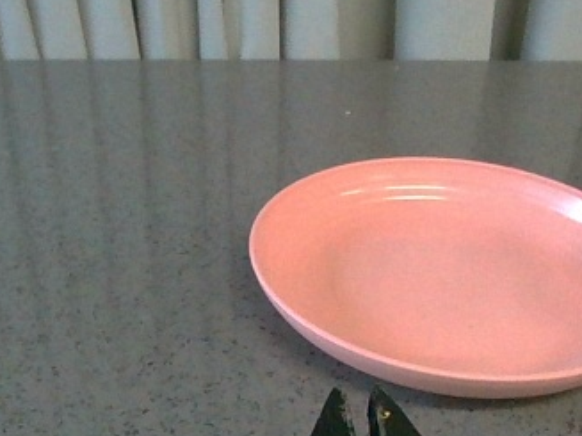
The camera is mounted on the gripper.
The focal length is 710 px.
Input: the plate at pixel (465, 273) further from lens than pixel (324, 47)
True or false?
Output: false
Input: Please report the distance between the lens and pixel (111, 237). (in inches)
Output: 15.4in
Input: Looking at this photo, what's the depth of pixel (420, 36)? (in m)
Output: 0.709m
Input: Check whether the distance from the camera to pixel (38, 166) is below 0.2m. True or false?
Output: false
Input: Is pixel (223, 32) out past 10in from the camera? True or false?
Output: true
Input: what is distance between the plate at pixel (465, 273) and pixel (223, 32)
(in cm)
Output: 42.9cm
